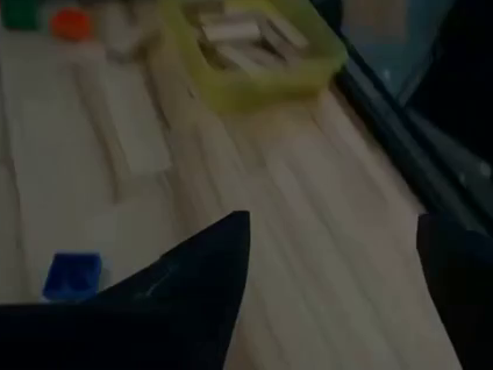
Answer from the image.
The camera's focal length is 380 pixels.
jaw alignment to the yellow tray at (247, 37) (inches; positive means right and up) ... [-3, +1]
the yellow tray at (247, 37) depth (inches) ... 19
